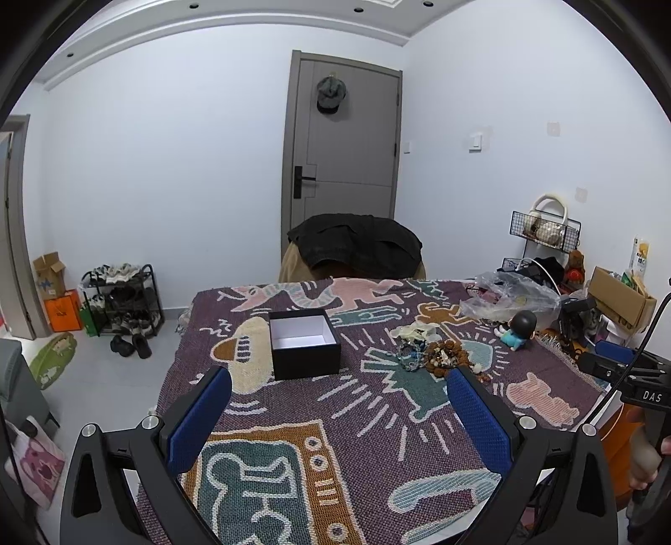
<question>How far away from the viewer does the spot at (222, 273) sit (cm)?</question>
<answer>About 179.6 centimetres.</answer>
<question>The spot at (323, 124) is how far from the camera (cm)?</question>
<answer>Somewhere near 155.6 centimetres.</answer>
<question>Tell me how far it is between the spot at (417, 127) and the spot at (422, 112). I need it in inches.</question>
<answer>The distance is about 4.9 inches.</answer>
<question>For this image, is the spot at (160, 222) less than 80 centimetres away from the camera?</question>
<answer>no</answer>
